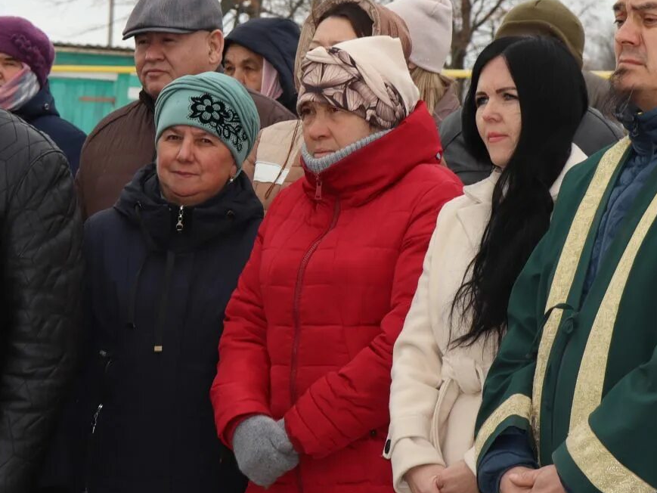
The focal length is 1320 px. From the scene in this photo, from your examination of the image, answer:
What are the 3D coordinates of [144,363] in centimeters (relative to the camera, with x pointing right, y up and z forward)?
(-47, -30, 340)

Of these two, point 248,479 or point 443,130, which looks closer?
point 248,479

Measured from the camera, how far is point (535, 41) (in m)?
3.28

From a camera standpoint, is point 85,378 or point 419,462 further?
point 85,378

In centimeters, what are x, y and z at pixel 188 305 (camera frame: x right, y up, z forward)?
(-36, -15, 342)

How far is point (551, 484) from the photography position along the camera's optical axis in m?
2.40

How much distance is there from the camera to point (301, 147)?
3.99 metres

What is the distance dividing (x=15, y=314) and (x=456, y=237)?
1.08 meters

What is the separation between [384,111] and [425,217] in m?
0.31

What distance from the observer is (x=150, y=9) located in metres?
4.48

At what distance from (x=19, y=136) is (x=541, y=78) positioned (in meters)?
1.32

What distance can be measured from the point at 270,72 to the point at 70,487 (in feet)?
6.99

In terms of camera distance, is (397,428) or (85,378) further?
(85,378)

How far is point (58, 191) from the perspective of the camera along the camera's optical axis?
331cm

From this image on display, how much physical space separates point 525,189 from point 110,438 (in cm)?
123

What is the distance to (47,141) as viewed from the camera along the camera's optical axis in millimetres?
3385

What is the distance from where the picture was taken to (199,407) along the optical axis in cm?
338

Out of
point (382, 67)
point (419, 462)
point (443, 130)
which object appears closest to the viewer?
point (419, 462)

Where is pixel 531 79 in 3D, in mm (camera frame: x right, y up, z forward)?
(498, 408, 3228)

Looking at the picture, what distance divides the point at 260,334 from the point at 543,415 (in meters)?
0.93

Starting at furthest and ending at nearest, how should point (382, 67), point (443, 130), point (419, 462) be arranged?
point (443, 130)
point (382, 67)
point (419, 462)

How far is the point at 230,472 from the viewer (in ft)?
11.1

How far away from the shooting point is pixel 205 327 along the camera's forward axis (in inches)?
134
